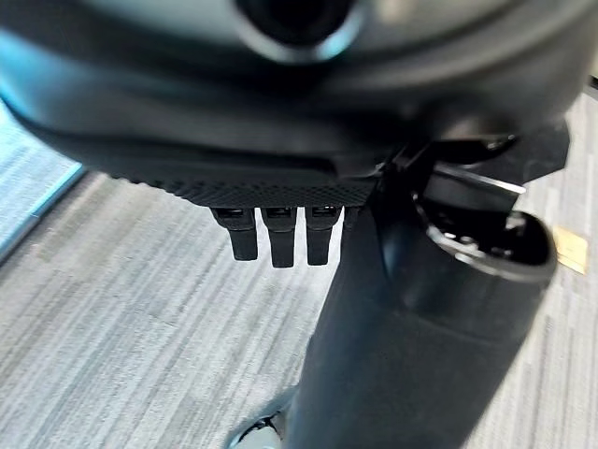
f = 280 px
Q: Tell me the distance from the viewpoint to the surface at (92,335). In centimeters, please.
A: 57.0 cm
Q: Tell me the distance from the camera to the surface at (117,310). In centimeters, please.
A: 59.1 cm
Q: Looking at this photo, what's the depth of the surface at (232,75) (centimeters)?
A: 4.6 cm
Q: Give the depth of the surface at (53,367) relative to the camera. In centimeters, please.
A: 54.3 cm
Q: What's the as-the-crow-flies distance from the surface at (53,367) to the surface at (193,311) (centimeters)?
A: 26.8 cm
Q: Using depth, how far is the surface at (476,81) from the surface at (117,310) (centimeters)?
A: 72.0 cm
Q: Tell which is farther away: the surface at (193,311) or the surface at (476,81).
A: The surface at (193,311)
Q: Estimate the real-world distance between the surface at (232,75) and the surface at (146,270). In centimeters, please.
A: 68.9 cm
